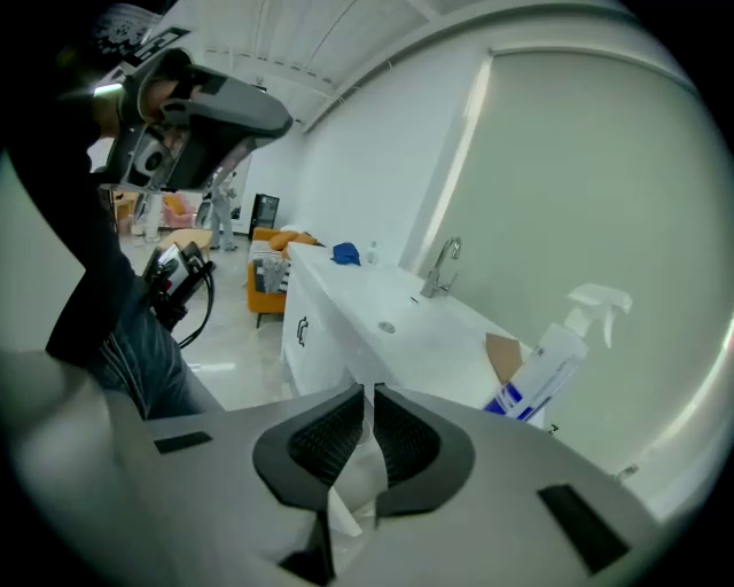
The image puts the surface at (x=301, y=375) at a depth of 0.732 metres.
The image puts the surface at (x=289, y=228) at a depth of 2.330 metres.
The image puts the surface at (x=291, y=336) at a depth of 0.817 metres.
The image puts the surface at (x=311, y=204) at a depth of 2.083 metres.
The image puts the surface at (x=447, y=385) at a depth of 0.270 metres.
The image puts the surface at (x=248, y=158) at a depth of 2.575 metres.
In the real scene, the surface at (x=248, y=158) and the surface at (x=301, y=375) are separated by 4.393 metres, point to point.
The camera depth at the surface at (x=329, y=406) is 0.075 metres.
